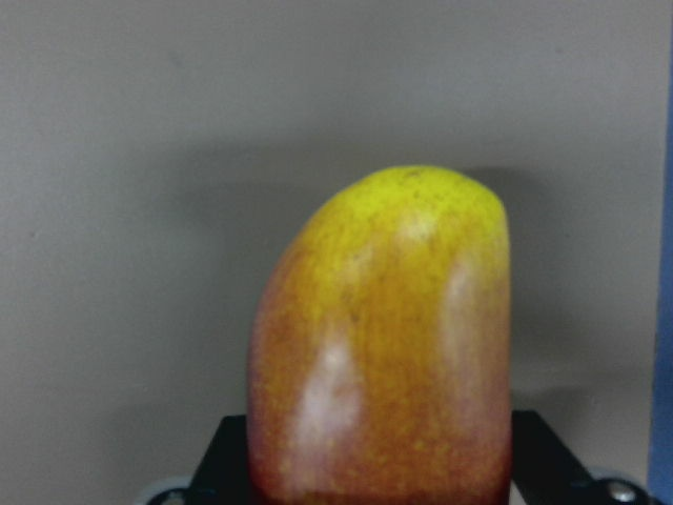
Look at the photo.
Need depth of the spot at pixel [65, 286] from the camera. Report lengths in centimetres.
14.7
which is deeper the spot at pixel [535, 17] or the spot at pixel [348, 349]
spot at pixel [535, 17]
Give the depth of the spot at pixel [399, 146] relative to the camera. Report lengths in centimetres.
14.5
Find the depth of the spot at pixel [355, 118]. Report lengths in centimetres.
14.3
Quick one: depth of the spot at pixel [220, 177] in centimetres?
14.4
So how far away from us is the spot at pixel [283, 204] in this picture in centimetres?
14.6
